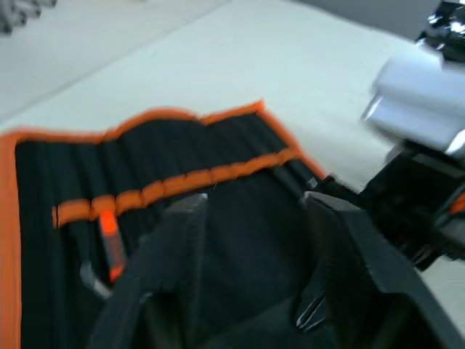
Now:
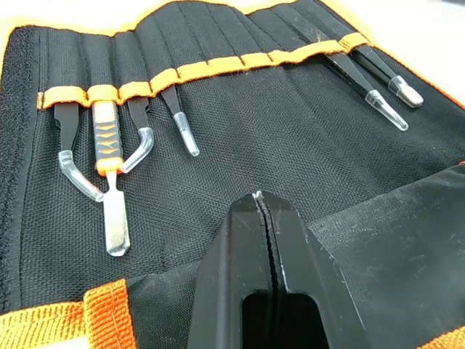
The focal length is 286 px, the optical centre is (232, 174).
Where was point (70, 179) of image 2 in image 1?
[94, 289]
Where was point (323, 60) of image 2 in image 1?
[267, 170]
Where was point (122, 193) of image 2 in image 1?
hidden
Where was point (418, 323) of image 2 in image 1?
out of view
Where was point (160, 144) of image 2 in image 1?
hidden
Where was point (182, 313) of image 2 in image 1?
out of view
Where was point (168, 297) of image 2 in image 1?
out of view
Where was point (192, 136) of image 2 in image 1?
hidden
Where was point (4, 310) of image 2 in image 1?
out of view
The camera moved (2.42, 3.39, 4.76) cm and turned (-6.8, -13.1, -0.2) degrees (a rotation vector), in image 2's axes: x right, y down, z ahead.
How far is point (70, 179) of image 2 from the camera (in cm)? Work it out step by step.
Match in image 1: (94, 289)
Lens distortion: small
With the camera's turn undone = (94, 289) rotated by (6.8, 13.1, 0.2) degrees = (171, 244)
Parallax in x = 171 - 70 = 101 px
Pixels from centre = 171 - 232 = -61 px
Depth = (focal length * move right - pixels from centre * move ahead) / parallax = (286 * 2.42 - (-61) * 4.76) / 101 = (692.12 - (-290.36)) / 101 = 982.48 / 101 = 9.7 cm
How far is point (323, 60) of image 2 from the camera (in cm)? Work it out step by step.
Match in image 1: (267, 170)
Lens distortion: small
With the camera's turn undone = (267, 170) rotated by (6.8, 13.1, 0.2) degrees = (337, 135)
Parallax in y = 135 - 60 = 75 px
Pixels from centre = 135 - 174 = -39 px
Depth = (focal length * move down - pixels from centre * move ahead) / parallax = (286 * 3.39 - (-39) * 4.76) / 75 = (969.54 - (-185.64)) / 75 = 1155.18 / 75 = 15.4 cm
